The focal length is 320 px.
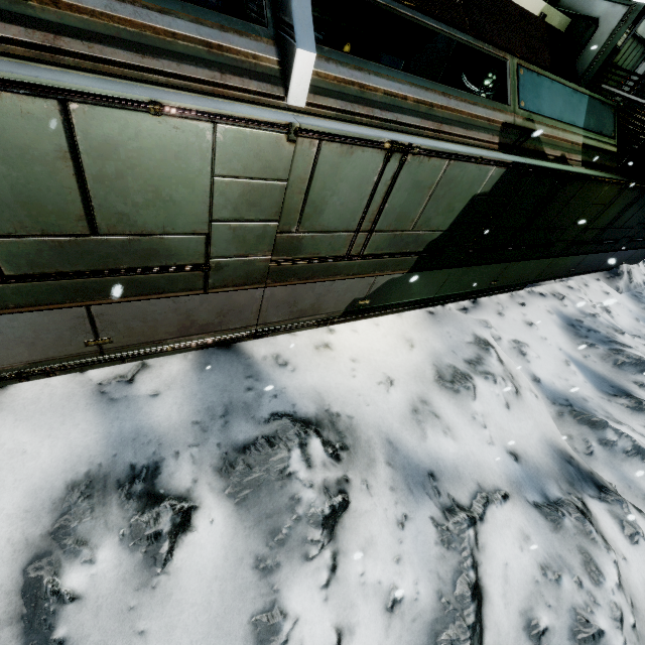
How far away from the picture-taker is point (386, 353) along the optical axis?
17.7 feet

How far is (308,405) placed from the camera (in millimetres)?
4246

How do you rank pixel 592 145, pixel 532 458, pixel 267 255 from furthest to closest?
pixel 592 145, pixel 532 458, pixel 267 255

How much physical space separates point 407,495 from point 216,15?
4961 millimetres

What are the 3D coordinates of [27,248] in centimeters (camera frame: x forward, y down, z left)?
(250, -58, 229)

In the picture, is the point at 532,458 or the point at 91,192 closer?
the point at 91,192

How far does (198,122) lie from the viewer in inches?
93.7

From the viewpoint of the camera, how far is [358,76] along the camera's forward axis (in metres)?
3.20

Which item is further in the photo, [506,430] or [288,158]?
[506,430]

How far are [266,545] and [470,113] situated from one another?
5.37 meters

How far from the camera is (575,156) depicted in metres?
5.52

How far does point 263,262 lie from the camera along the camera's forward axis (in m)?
3.68

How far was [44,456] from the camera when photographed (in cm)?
313

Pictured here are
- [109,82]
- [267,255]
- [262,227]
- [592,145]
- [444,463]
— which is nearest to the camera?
[109,82]

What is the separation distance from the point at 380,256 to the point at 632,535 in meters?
5.12

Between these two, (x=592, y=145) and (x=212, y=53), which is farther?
(x=592, y=145)

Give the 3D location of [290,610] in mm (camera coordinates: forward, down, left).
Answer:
(2725, 2431, 268)

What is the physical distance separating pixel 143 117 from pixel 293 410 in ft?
10.7

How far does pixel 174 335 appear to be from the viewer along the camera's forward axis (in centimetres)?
392

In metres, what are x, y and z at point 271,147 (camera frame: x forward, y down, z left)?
(2.75, -1.49, 0.43)

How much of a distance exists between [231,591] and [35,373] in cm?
295

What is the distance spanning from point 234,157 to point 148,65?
785mm

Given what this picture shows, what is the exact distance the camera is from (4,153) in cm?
204
